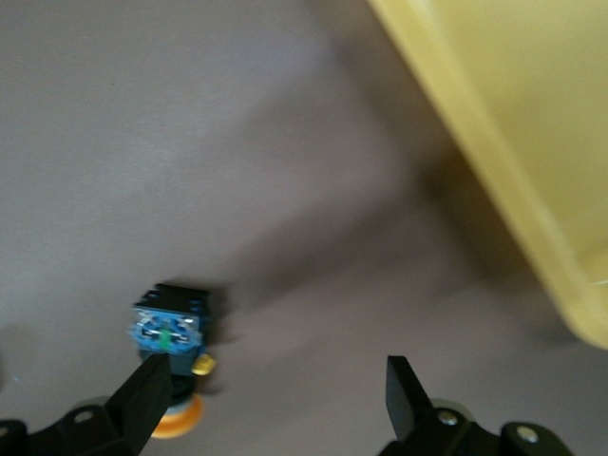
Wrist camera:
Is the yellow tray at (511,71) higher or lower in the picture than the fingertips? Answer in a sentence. The yellow tray at (511,71) is higher in the picture.
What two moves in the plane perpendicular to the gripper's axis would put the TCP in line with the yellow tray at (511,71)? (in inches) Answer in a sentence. Move 4.3 inches to the right and 5.2 inches up.
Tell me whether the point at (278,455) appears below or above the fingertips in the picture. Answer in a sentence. The point at (278,455) appears below the fingertips in the picture.
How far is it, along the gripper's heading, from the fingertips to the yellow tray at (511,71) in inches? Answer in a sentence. I'd say 1.0 inches.
